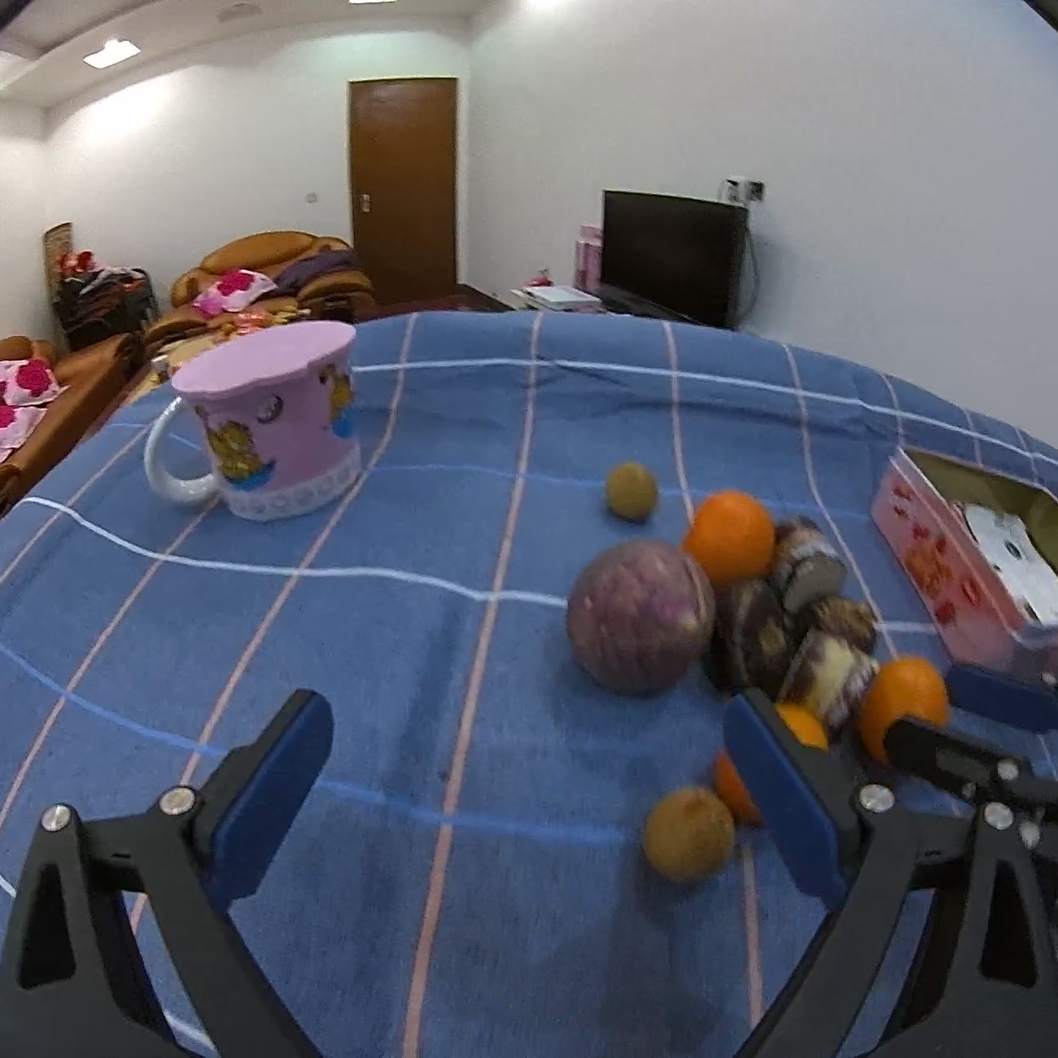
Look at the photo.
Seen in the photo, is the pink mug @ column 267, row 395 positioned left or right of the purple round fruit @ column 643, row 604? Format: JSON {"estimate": "left"}
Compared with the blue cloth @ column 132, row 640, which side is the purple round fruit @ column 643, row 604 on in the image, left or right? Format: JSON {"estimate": "right"}
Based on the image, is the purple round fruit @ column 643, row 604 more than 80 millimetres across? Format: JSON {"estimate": false}
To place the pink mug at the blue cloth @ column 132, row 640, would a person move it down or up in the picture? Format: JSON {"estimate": "down"}
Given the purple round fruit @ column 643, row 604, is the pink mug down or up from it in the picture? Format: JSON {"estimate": "up"}
